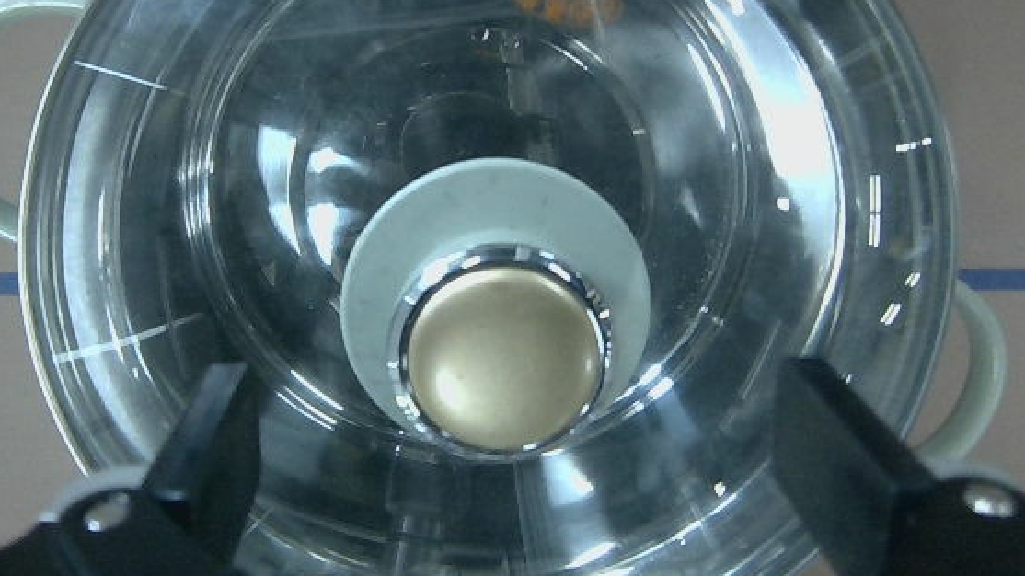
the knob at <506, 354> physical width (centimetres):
4
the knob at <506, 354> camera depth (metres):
0.16
